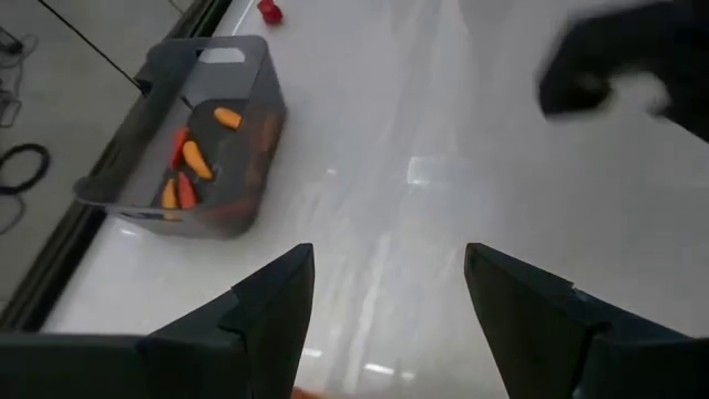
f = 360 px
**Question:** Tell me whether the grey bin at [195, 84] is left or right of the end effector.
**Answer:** Left

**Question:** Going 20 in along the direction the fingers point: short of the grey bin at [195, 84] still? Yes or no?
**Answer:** No

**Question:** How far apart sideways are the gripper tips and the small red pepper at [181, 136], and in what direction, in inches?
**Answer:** 8.2 in to the left

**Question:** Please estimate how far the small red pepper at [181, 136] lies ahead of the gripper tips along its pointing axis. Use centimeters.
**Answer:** 30.4 cm

